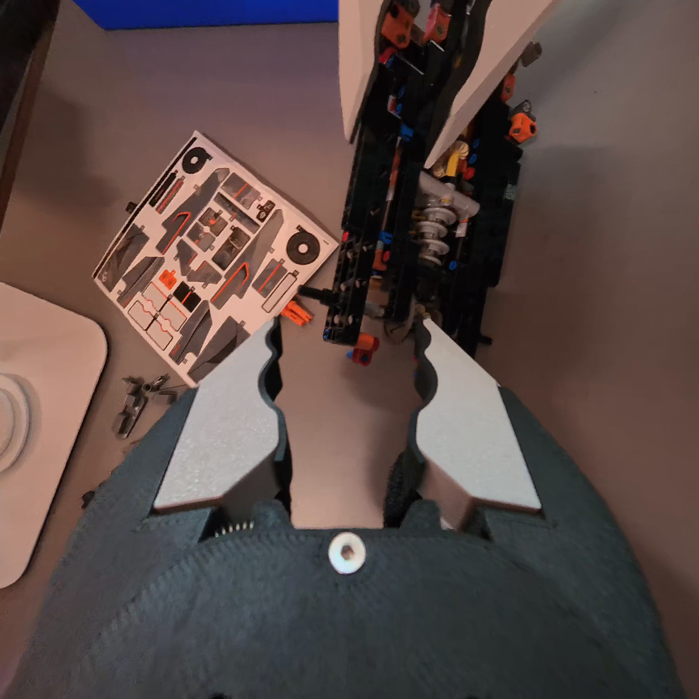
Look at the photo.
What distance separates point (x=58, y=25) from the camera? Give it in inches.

11.4 inches

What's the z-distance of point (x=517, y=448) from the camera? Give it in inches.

2.8 inches

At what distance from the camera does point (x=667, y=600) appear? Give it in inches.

5.9 inches

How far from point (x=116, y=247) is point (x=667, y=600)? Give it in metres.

0.427 metres

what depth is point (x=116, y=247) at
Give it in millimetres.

244 millimetres

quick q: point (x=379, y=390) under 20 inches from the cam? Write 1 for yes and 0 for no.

1

